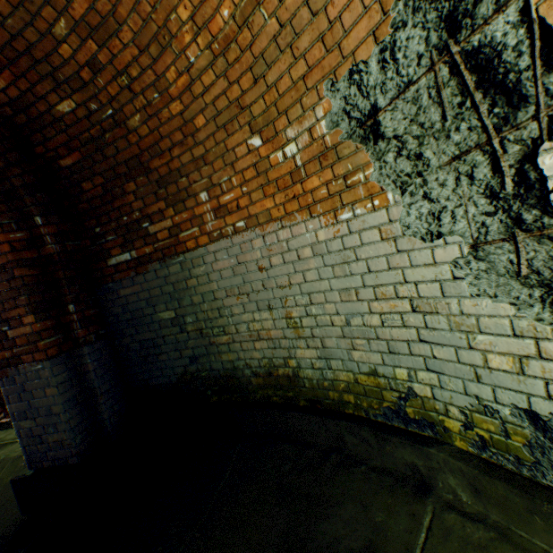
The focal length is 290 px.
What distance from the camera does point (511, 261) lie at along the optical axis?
4.01ft

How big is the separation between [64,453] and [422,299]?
3.64 m

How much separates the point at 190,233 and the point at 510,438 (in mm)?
2764

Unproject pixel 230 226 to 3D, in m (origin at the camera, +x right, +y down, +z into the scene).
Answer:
(-0.42, -0.45, 2.62)

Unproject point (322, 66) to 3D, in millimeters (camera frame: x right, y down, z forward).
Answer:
(269, -1224, 1666)

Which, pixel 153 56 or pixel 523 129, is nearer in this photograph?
pixel 523 129

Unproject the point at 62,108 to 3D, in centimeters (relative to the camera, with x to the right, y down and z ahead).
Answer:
(-200, -157, 267)

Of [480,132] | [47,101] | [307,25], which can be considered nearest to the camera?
[480,132]

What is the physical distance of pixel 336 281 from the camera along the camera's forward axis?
6.83 feet

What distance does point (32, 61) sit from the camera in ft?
7.93

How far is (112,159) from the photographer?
288 centimetres

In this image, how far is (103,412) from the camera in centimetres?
313

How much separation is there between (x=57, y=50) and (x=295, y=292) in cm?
278

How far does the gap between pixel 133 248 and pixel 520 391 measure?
3372 millimetres

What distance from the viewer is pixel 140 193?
9.70ft

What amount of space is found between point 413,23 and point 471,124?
0.52 metres

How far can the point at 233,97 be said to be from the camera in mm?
2147

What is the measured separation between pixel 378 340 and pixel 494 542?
1.08 metres

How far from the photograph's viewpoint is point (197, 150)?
8.32ft

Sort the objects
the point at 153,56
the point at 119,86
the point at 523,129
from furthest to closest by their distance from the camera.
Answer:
the point at 119,86
the point at 153,56
the point at 523,129

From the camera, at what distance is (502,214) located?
120 centimetres

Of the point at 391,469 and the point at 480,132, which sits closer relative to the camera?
the point at 480,132
